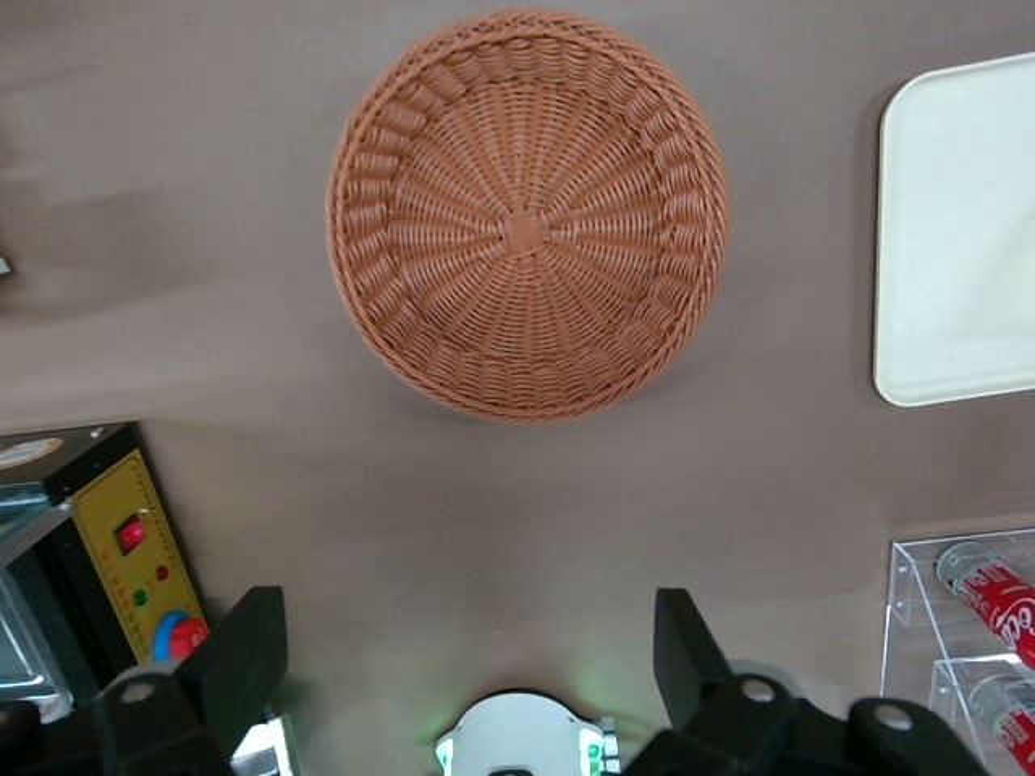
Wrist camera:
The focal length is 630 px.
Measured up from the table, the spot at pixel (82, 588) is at 12.7 cm.
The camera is 52.2 cm above the table.
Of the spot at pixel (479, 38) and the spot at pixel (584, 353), the spot at pixel (479, 38) is higher.
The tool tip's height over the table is 38.9 cm.
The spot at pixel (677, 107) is 5.9 cm above the table.
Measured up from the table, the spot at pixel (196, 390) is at 0.0 cm.
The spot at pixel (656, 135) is 2.9 cm above the table.
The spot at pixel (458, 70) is 3.4 cm above the table.
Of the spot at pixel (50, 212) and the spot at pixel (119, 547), the spot at pixel (119, 547) is higher.
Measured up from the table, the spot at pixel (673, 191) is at 2.5 cm.
